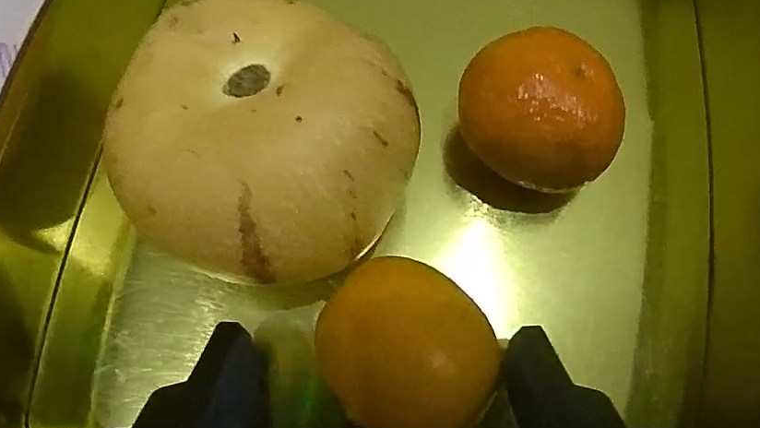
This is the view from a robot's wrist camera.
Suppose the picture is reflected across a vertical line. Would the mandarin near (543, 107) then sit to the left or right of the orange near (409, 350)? left
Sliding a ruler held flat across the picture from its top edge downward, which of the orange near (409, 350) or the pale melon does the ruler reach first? the pale melon
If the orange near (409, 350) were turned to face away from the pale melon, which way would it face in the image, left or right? right
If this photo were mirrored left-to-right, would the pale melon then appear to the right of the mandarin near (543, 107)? yes
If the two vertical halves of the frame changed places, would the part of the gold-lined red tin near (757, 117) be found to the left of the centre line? yes
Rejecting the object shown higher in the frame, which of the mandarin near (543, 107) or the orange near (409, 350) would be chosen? the orange
